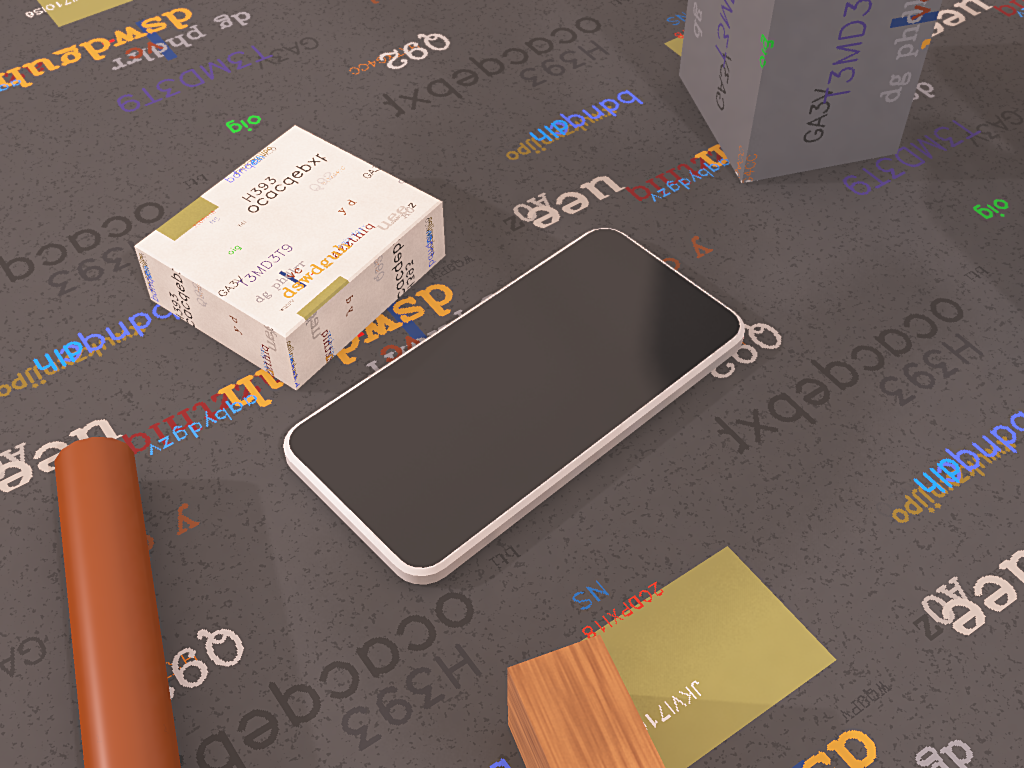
Q1. For this photo, is the phone at (510, 402) or the point at (541, 695) closer to the camera?
(a) the phone at (510, 402) (b) the point at (541, 695)
A1. (b)

Q2. For the box at (293, 254) and the point at (156, 660), how much farther from the camera is the first?
(a) 25 cm (b) 42 cm (c) 15 cm (d) 9 cm
A2. (d)

Q3. Where along the depth axis is the point at (779, 234), counting from the camera?
(a) 32 cm (b) 50 cm
A3. (b)

